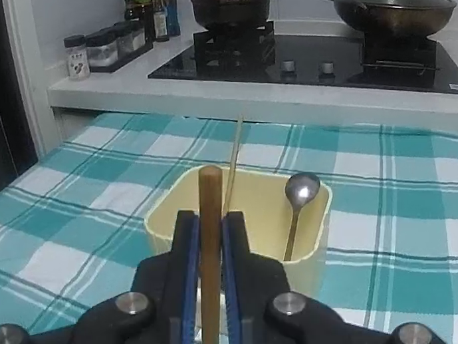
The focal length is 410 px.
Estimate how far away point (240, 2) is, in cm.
97.8
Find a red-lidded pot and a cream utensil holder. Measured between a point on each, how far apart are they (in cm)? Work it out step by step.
Red-lidded pot: pixel (230, 0), depth ≈ 97.4 cm
Cream utensil holder: pixel (306, 266), depth ≈ 31.0 cm
Gap in the image plane ≈ 40.2 cm
Depth gap = 97.4 - 31.0 = 66.4 cm
Straight-line distance = √(gap in the image plane² + depth gap²) = √(40.2² + 66.4²) = 77.6 cm
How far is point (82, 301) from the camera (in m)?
0.42
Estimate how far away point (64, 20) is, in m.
1.01
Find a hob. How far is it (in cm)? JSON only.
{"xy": [306, 66], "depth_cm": 93.8}
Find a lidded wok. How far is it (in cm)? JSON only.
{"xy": [393, 6], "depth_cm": 78.3}
